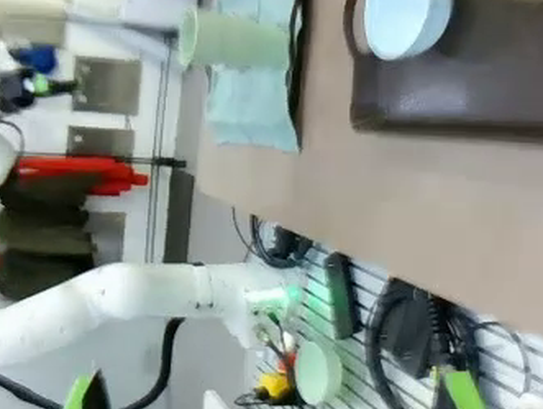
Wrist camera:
Comparing the spot at 442,109 and the spot at 174,127, the smaller distance from the camera belongs to the spot at 442,109.
Judging by eye, the spot at 437,127 is 58 centimeters from the camera.
Looking through the camera, the spot at 174,390 is about 448 centimeters away.
The camera is separated from the spot at 527,112 by 49 centimeters.
In this image, the depth of the spot at 50,270 is roughly 413 centimeters.
